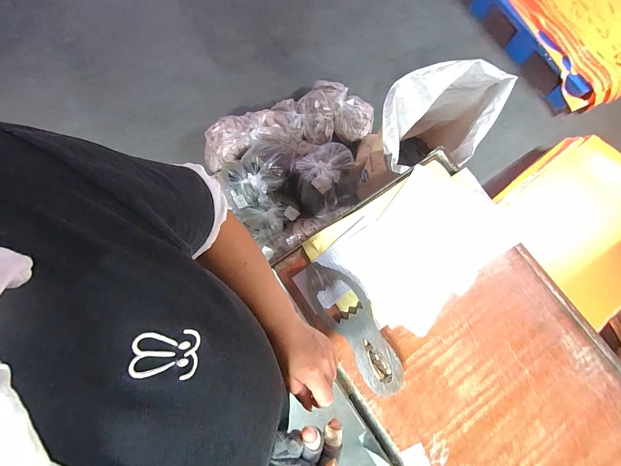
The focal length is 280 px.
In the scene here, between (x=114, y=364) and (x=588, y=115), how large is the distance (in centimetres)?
207.5

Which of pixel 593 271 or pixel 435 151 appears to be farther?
pixel 593 271

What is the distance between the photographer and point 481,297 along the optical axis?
23.33 inches

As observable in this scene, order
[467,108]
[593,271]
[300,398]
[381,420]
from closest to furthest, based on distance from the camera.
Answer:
[300,398], [381,420], [467,108], [593,271]

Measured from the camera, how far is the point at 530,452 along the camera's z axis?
53.8 centimetres

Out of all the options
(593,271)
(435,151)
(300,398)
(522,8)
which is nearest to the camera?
(300,398)

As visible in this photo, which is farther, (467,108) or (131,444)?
(467,108)

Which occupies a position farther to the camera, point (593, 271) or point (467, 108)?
point (593, 271)

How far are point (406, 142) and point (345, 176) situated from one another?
351 mm

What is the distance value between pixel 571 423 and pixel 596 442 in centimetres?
5.7

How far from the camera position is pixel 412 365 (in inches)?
22.21

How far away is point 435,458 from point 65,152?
28.15 inches

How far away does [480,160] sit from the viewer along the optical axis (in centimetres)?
136.4

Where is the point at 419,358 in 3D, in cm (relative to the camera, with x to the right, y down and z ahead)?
(22.4, 25.8, 56.8)

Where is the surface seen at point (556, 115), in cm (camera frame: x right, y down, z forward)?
(127.9, -61.2, 143.3)

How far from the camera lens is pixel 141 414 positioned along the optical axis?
0.153m

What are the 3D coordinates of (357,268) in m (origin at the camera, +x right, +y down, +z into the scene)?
(0.101, 0.075, 0.594)

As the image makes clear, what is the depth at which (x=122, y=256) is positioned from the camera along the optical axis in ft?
0.552

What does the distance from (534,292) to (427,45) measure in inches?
58.77

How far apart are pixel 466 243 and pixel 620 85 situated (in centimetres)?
152.3

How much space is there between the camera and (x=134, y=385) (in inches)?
6.03

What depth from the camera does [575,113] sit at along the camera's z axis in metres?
1.418

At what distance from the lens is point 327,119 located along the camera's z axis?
1267mm
